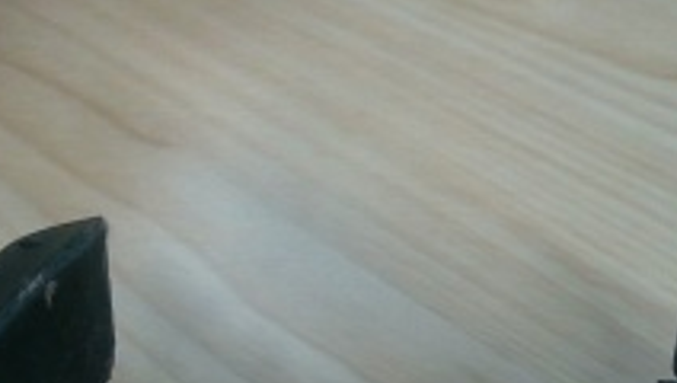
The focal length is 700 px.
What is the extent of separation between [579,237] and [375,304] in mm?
47

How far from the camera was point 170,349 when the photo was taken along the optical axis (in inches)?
4.89

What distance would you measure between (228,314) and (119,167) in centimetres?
4.2

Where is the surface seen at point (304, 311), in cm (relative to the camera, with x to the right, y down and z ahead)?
(-0.6, 2.3, 13.1)

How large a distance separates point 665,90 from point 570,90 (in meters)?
0.025

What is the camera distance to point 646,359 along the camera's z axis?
0.131 metres

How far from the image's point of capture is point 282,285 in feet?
0.439

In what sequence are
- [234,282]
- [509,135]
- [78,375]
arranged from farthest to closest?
[509,135] → [234,282] → [78,375]

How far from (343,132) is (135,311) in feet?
0.199

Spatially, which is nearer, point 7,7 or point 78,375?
point 78,375

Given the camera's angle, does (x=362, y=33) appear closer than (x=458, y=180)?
No

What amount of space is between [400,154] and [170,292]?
2.30 inches

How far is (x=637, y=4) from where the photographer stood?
0.193 meters

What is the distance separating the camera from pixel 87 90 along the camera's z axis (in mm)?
159

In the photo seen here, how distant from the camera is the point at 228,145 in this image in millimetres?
153

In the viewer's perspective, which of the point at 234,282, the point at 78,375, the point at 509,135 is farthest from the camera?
the point at 509,135

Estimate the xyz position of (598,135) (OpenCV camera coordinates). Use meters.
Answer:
(0.061, -0.013, 0.164)

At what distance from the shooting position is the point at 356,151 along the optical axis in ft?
0.507

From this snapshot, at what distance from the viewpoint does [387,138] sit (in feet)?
0.517

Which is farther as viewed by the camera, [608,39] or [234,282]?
[608,39]

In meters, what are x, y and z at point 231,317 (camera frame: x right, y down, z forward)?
(-0.020, 0.024, 0.129)

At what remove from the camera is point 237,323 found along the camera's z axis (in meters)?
0.128

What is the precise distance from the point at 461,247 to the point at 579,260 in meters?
0.024
